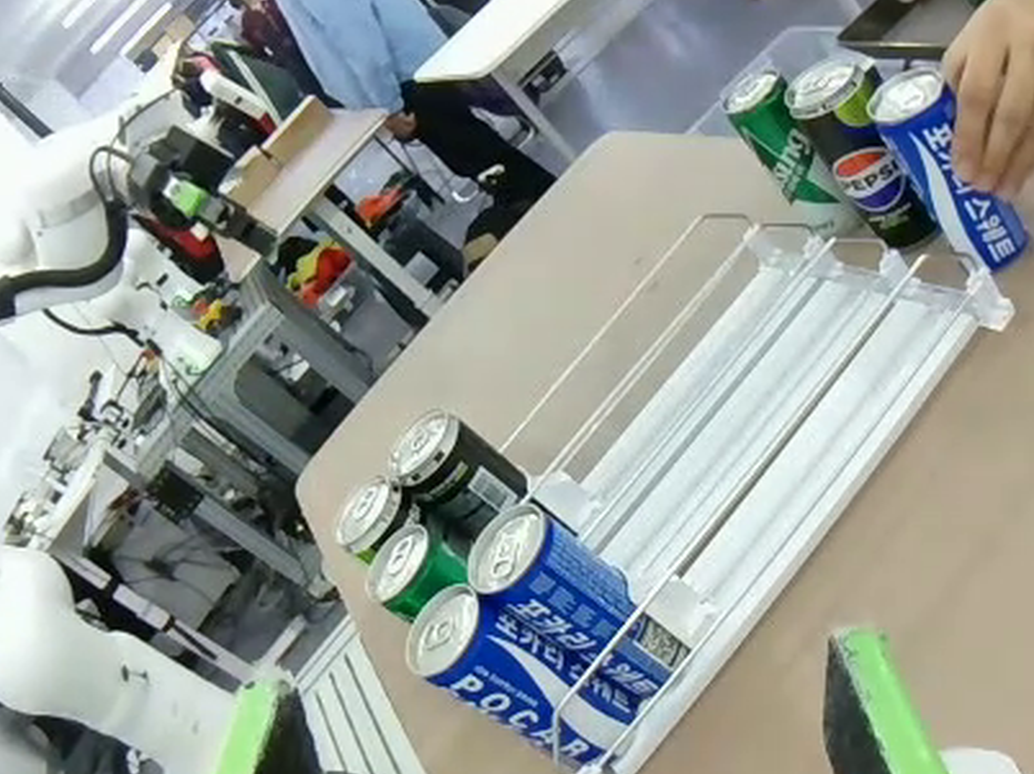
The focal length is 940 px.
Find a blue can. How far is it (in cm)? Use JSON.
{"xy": [916, 106], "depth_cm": 49.9}
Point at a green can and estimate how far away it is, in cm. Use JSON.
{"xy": [417, 567], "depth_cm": 50.6}
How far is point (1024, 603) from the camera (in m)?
0.421
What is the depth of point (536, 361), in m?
0.875
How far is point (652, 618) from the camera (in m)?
0.494
